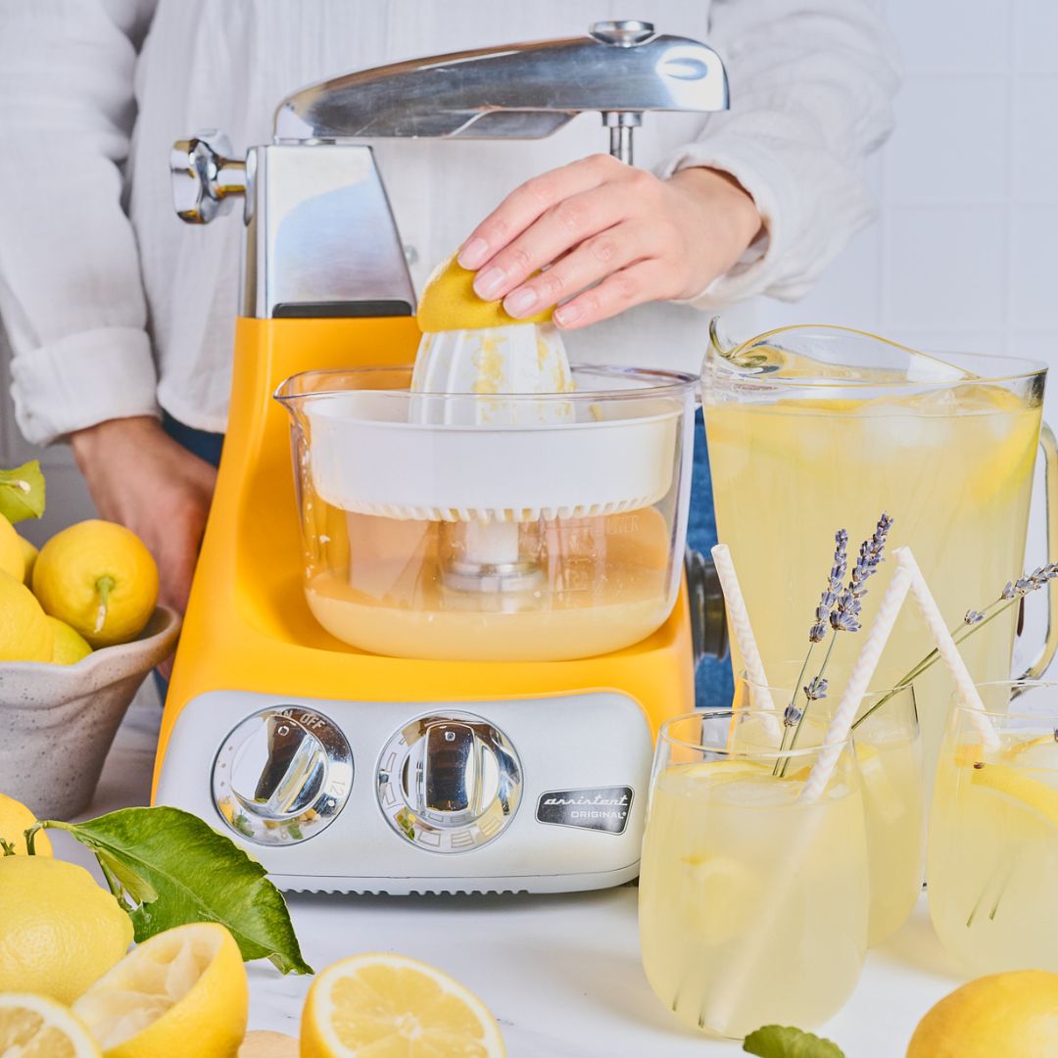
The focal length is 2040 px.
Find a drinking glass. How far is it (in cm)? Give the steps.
Position in the image: (750, 875)
Edge pixels: (735, 710), (763, 1024)
Span in pixels = sqrt((763 - 735)^2 + (1024 - 710)^2) = 315 px
Actual span ≈ 11.6 cm
Distance from the camera = focal length * actual span / span in pixels = 2040 * 11.6 / 315 = 75.1 cm
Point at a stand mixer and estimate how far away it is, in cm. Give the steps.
Position in the image: (427, 524)
Edge pixels: (427, 886), (434, 61)
Span in pixels = sqrt((434 - 427)^2 + (886 - 61)^2) = 825 px
Actual span ≈ 35.9 cm
Distance from the camera = focal length * actual span / span in pixels = 2040 * 35.9 / 825 = 88.8 cm
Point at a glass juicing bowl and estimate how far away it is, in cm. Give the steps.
Position in the image: (491, 513)
Edge pixels: (301, 510), (685, 513)
Span in pixels = sqrt((685 - 301)^2 + (513 - 510)^2) = 384 px
Actual span ≈ 16.7 cm
Distance from the camera = focal length * actual span / span in pixels = 2040 * 16.7 / 384 = 88.7 cm
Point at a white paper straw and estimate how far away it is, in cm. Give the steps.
Position in the image: (860, 678)
Edge pixels: (809, 798), (909, 552)
Span in pixels = sqrt((909 - 809)^2 + (798 - 552)^2) = 266 px
Actual span ≈ 9.8 cm
Distance from the camera = focal length * actual span / span in pixels = 2040 * 9.8 / 266 = 75.2 cm
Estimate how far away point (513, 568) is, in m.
0.890
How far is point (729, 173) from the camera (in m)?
1.093
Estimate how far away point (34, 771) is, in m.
0.935
